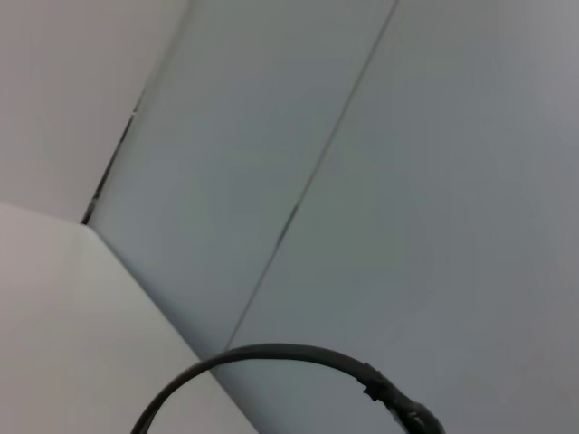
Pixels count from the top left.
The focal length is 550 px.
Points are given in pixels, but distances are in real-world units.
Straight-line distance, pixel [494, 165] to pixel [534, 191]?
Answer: Straight line: 3.9 centimetres.
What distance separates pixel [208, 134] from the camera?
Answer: That's 70.7 centimetres.
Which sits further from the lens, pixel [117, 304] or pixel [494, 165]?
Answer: pixel [117, 304]
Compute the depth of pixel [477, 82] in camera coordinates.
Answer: I'd say 45.6 centimetres.
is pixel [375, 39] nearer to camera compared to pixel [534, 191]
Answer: Nope
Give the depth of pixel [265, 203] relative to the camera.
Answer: It's about 60.4 centimetres away.
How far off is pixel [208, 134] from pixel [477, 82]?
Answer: Around 36.3 centimetres.
